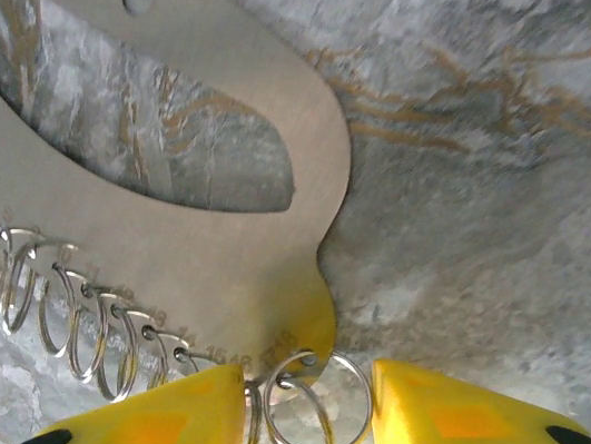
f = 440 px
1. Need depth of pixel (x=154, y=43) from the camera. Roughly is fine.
10 cm.
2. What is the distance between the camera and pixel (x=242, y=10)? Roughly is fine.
9 cm.
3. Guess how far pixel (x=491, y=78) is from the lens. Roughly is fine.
8 cm.
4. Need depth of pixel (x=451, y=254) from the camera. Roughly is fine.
9 cm.
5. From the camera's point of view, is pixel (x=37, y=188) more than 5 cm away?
Yes.
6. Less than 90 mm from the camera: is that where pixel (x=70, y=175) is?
No.
